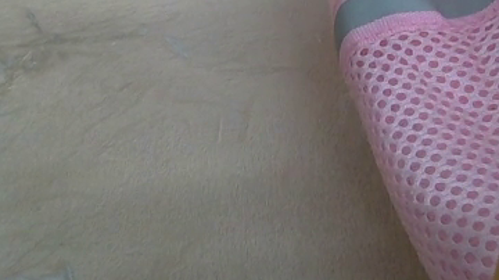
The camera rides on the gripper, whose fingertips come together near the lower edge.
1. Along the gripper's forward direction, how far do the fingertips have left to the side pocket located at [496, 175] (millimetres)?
31 mm
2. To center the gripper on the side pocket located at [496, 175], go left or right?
Right
